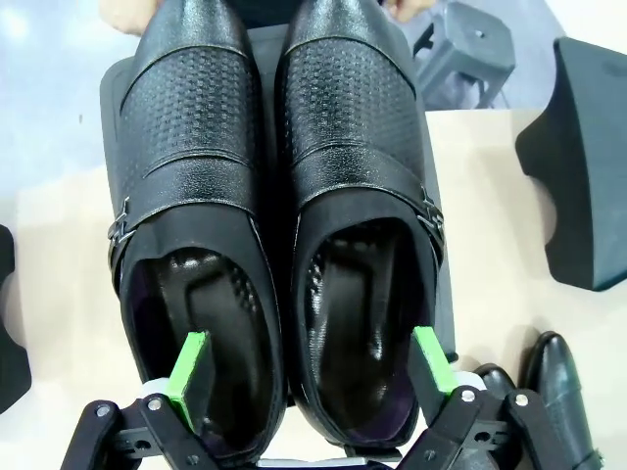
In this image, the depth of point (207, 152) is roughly 136 millimetres.
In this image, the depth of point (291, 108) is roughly 161 millimetres.
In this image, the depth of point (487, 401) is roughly 95 millimetres.
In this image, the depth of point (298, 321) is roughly 125 millimetres.
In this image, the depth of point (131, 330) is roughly 119 millimetres.
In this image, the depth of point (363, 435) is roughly 133 millimetres.
